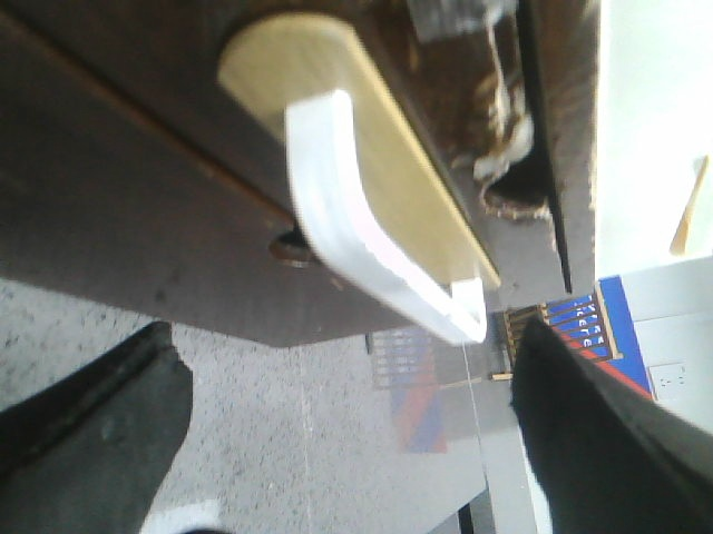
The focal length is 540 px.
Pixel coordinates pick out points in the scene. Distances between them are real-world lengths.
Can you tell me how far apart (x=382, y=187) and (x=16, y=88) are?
0.295 ft

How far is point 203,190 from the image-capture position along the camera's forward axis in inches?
6.10

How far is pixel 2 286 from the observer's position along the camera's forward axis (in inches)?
8.06

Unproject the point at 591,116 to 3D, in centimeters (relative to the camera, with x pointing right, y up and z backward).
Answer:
(5.9, 3.2, -13.9)

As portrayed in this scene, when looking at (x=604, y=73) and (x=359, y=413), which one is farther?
(x=359, y=413)

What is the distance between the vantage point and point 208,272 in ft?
0.711

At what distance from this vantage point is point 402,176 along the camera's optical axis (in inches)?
5.97

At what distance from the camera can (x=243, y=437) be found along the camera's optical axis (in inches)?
12.75

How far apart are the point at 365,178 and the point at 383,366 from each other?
448 millimetres

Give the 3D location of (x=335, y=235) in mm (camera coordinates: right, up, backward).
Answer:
(-5, 2, -117)

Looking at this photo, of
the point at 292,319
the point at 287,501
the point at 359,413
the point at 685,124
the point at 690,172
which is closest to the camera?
the point at 685,124

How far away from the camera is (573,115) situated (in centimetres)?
13.8

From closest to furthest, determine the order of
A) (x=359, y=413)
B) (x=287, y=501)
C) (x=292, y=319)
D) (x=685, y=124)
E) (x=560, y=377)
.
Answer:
(x=560, y=377)
(x=685, y=124)
(x=292, y=319)
(x=287, y=501)
(x=359, y=413)

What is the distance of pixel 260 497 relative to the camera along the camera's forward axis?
1.071 ft

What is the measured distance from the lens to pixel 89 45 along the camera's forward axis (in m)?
0.102

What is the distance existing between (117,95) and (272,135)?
3.5cm

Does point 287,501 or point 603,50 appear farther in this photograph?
point 287,501

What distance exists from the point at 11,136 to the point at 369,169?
8.4cm

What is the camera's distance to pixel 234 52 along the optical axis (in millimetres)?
106

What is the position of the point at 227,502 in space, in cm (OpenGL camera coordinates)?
(-7.0, -14.1, -29.9)

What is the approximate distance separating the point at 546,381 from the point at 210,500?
24.6 cm

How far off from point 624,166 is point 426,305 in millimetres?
79

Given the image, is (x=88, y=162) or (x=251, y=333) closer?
(x=88, y=162)
